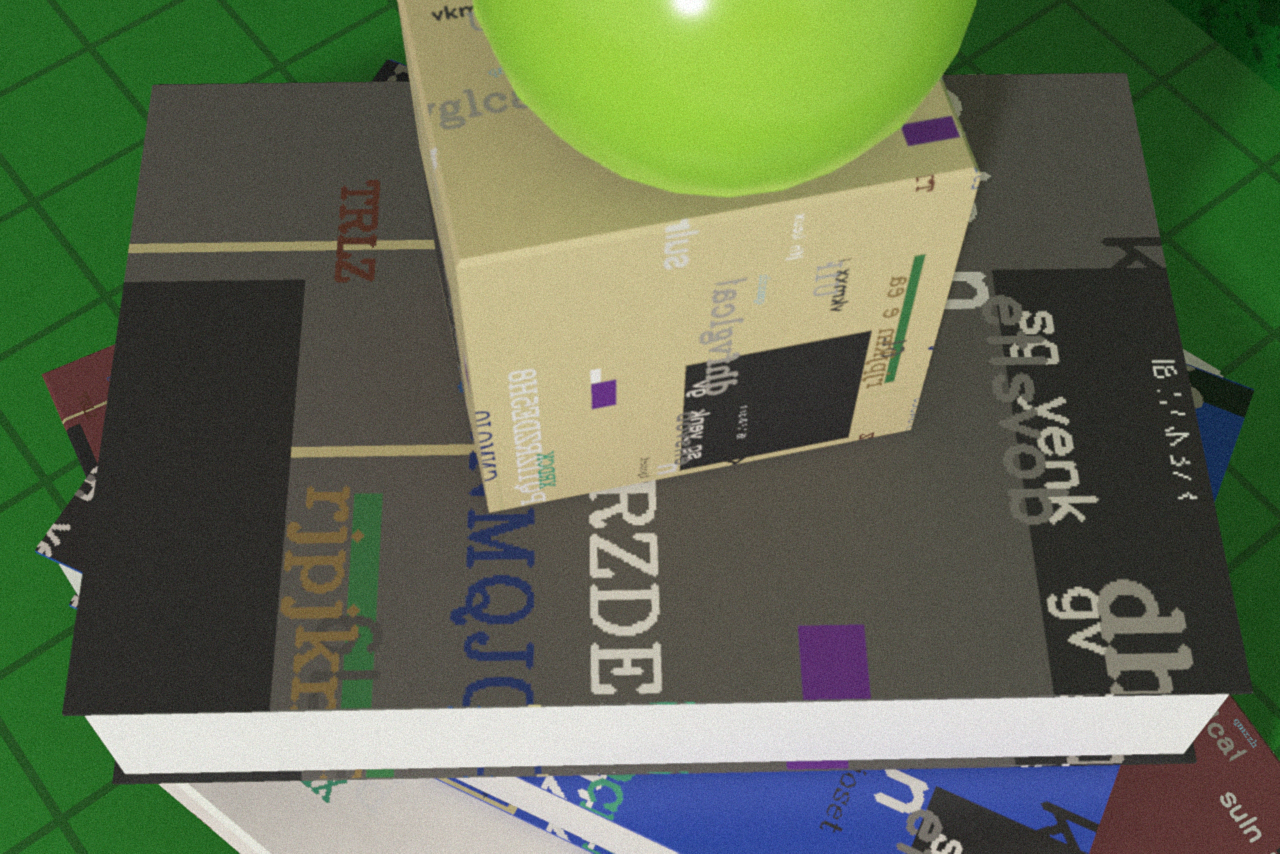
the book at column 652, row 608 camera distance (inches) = 11.1
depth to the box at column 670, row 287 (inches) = 9.7
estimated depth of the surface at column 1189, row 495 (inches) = 11.6
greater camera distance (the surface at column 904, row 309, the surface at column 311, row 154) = surface at column 311, row 154
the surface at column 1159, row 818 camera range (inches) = 14.0
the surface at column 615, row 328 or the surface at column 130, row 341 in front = surface at column 615, row 328
